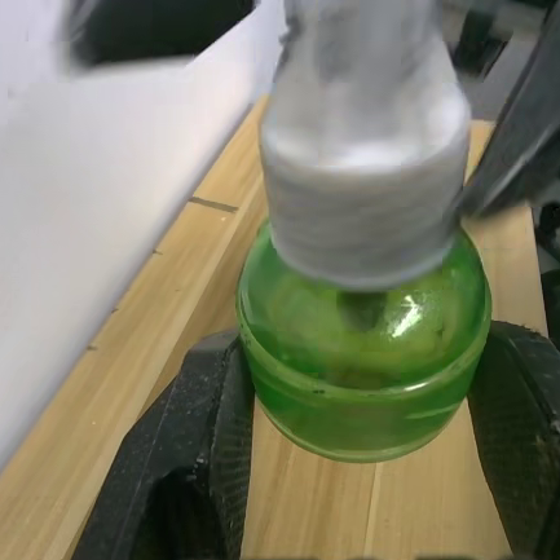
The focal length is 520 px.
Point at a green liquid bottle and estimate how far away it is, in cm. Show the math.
Position in the image: (362, 375)
Edges: (242, 341), (481, 349)
Size in pixels = √((481 − 242)² + (349 − 341)²) = 239 px
Actual size ≈ 3.8 cm
Distance = focal length × actual size / size in pixels = 520 × 3.8 / 239 = 8.3 cm
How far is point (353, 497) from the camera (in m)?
0.24
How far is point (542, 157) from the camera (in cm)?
6.5
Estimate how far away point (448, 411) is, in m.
0.08
